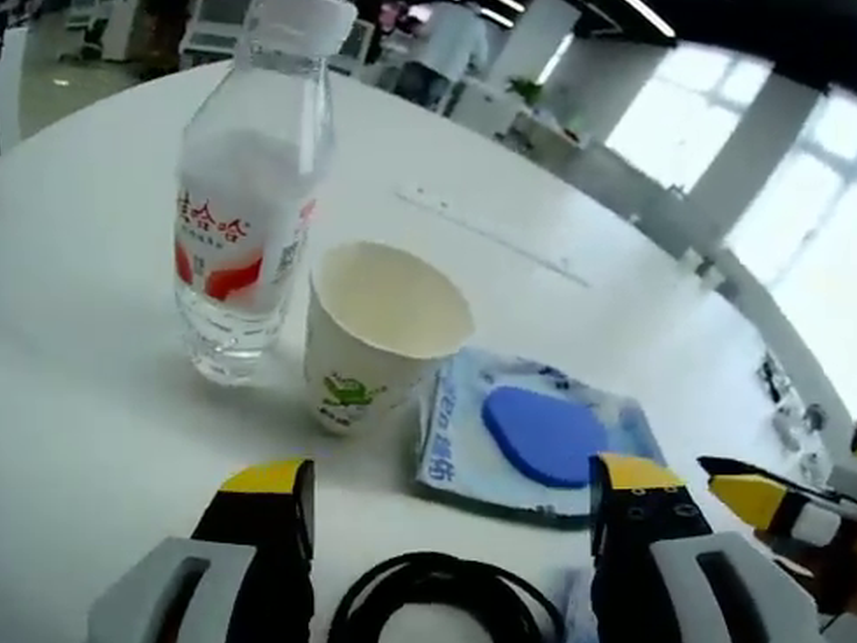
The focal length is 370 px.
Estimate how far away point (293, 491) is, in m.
0.084
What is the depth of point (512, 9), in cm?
433.1
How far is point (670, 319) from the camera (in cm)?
59.5
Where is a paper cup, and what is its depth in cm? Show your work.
Pixel: (389, 317)
Endpoints: (306, 389), (427, 265)
Apparent size = √((427 - 306)² + (389 - 265)²) = 173 px
Physical size ≈ 8.3 cm
Depth = focal length × physical size / apparent size = 370 × 8.3 / 173 = 17.8 cm
